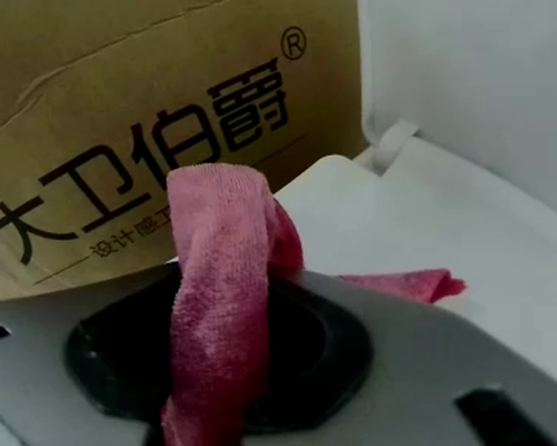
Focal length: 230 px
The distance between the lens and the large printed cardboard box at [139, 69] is 12.8 cm.
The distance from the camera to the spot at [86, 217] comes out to 18.3 cm.
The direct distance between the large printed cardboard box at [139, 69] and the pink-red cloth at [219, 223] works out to 14.8 cm.
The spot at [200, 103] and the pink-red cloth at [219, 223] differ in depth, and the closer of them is the pink-red cloth at [219, 223].
